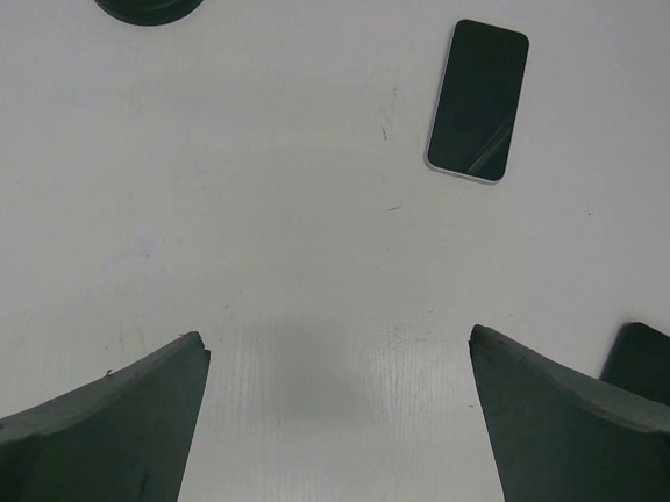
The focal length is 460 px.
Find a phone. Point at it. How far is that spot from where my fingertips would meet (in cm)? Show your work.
Where the fingertips would meet: pixel (338, 338), depth ≈ 14.9 cm
Phone: pixel (486, 61), depth ≈ 40.4 cm
Ahead = object depth - fingertip depth = 40.4 - 14.9 = 25.5 cm
Right of the fingertips ≈ 13.1 cm
Down from the fingertips ≈ -21.9 cm
Total distance = √(ahead² + right² + down²) = √(25.5² + 13.1² + (-21.9)²) = 36.1 cm
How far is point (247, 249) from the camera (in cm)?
37.1
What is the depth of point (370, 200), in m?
0.383
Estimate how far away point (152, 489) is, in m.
0.107
